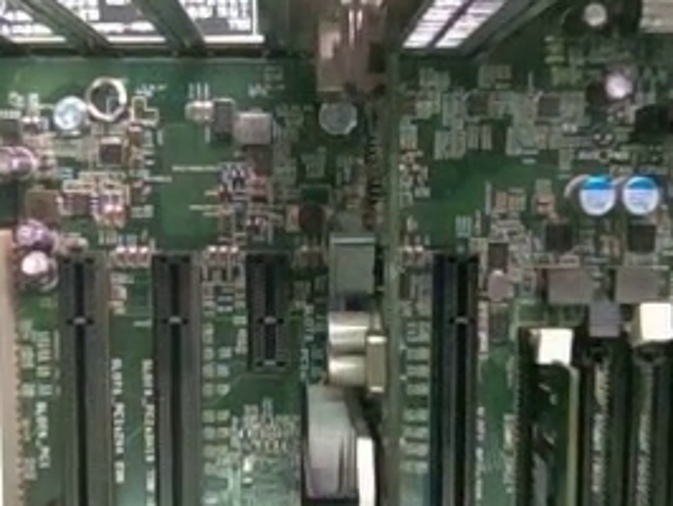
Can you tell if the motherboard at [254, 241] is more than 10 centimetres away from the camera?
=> Yep.
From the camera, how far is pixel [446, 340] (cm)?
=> 22
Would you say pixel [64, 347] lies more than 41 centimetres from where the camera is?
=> Nope.
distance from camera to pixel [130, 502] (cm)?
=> 22
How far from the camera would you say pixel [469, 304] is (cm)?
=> 22
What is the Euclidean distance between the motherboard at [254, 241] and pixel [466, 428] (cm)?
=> 6
